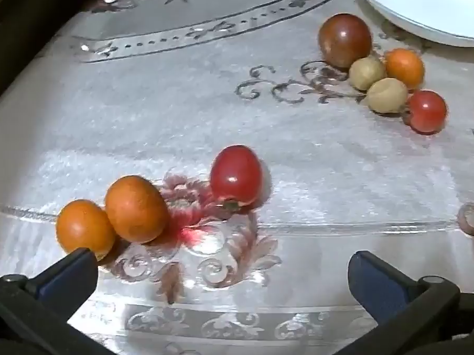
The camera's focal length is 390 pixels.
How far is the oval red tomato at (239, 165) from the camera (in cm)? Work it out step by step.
Actual span: about 3.1 cm
Edges: (232, 202), (244, 146)
Apparent span = sqrt((244 - 232)^2 + (202 - 146)^2) = 57 px
Depth = focal length * actual span / apparent span = 390 * 3.1 / 57 = 21.2 cm
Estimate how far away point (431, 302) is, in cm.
7.7
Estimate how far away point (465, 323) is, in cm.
7.8
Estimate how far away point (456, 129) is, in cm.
24.2
